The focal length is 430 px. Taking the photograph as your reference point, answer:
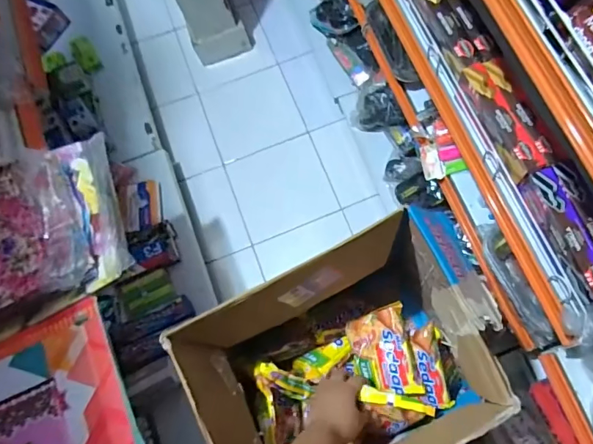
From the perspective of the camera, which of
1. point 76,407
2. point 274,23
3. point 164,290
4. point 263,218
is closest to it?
point 76,407

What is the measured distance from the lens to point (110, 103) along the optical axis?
1479mm

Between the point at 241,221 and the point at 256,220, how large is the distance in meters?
0.048

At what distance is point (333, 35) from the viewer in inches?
54.63

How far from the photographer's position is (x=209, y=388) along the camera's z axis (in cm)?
57.0

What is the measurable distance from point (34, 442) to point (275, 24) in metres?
1.410

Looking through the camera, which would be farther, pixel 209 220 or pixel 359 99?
pixel 209 220

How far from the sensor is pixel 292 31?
1.569 metres

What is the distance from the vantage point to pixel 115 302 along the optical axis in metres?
1.250

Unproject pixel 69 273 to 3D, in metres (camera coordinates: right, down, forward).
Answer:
(-0.369, 0.087, 0.788)

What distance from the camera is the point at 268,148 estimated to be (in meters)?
1.483

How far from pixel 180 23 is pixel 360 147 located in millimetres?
895

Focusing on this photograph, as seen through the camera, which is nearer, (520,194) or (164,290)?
(520,194)

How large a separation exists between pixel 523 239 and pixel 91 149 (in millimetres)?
828

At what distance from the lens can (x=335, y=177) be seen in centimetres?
137.8

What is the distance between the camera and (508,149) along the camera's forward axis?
673 millimetres

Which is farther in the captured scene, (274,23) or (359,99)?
(274,23)

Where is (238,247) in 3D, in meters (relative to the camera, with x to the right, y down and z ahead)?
(-0.170, 0.079, 1.372)

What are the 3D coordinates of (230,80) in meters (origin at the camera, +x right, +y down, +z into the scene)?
(-0.217, -0.494, 1.573)

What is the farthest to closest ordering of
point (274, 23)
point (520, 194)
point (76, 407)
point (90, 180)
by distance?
point (274, 23) > point (90, 180) > point (76, 407) > point (520, 194)

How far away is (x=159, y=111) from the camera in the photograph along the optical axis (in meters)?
1.570

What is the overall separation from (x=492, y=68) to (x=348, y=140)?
2.230 ft

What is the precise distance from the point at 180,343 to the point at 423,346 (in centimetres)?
36.2
